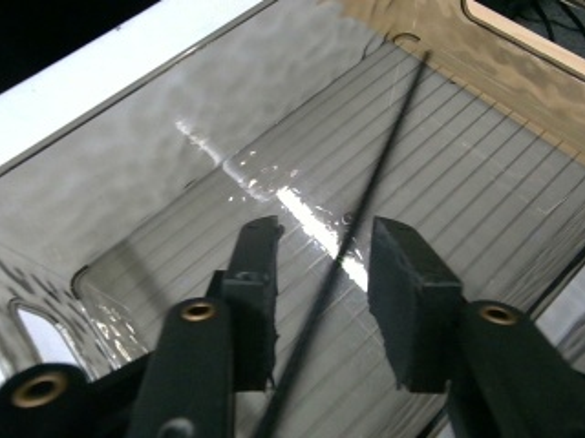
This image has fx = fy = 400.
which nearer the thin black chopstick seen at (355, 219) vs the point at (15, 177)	the point at (15, 177)
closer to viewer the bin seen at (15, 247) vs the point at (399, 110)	the bin seen at (15, 247)
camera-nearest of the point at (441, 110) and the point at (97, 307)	the point at (97, 307)
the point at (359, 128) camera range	22.8 cm
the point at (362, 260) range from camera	19.4 cm
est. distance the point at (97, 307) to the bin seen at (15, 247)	4.8 cm
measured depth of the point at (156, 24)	28.2 cm
